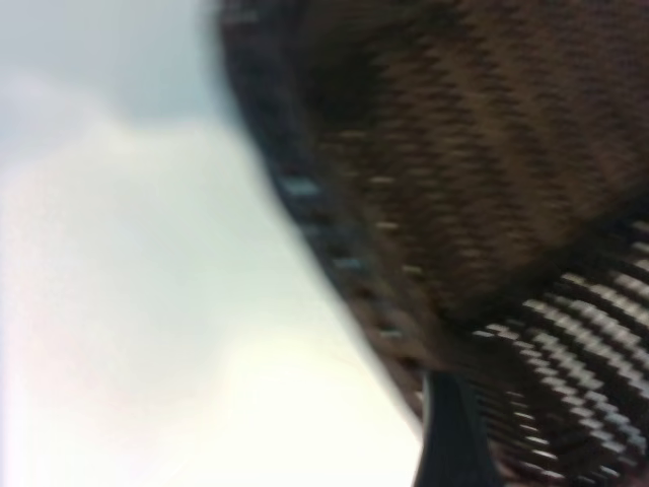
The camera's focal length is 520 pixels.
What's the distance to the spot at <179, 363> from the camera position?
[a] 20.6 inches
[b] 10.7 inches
b

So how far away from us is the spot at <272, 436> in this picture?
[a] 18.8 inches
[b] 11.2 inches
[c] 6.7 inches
b

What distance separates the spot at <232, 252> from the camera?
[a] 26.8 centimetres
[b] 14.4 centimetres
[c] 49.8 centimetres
a

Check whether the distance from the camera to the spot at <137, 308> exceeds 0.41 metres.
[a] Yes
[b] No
b

